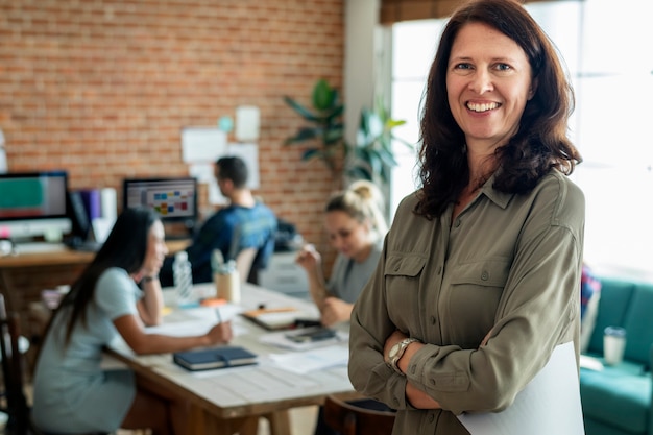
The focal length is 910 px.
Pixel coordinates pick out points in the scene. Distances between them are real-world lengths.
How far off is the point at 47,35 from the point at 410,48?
8.58 ft

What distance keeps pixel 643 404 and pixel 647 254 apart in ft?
5.14

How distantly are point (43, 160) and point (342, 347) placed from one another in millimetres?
3543

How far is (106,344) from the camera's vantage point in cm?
330

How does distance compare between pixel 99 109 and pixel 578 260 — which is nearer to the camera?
pixel 578 260

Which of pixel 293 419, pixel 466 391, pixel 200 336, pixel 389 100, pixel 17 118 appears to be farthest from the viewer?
pixel 389 100

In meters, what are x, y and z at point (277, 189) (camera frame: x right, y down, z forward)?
(-0.37, -0.22, 6.96)

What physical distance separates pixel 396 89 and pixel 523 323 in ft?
18.6

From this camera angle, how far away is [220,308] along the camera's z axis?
13.0ft

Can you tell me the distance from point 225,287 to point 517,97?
2.72 meters

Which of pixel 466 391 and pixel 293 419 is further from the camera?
pixel 293 419

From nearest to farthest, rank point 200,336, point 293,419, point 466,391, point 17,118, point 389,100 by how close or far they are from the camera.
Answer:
point 466,391 → point 200,336 → point 293,419 → point 17,118 → point 389,100

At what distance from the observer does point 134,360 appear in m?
3.11

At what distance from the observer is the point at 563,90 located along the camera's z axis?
1.55 meters

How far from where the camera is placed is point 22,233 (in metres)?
5.75

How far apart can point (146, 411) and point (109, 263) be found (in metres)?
0.58

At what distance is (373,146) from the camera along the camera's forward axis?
6.73 m

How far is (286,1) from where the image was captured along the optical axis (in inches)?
270

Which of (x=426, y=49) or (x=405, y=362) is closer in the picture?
(x=405, y=362)

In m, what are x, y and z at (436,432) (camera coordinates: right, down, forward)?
(0.19, 0.37, 1.58)

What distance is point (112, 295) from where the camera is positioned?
3.21 m

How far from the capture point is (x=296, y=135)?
22.8 feet

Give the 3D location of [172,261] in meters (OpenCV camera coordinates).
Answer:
(-0.90, 0.25, 5.27)
